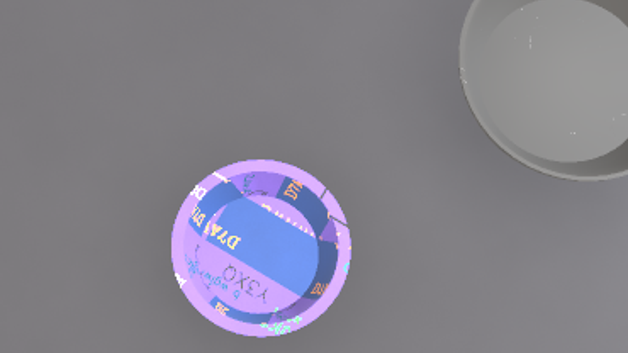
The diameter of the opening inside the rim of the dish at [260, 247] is 59 millimetres.
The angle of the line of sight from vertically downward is 14°.
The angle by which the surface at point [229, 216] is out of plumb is 89°.
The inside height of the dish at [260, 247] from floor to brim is 16 millimetres.
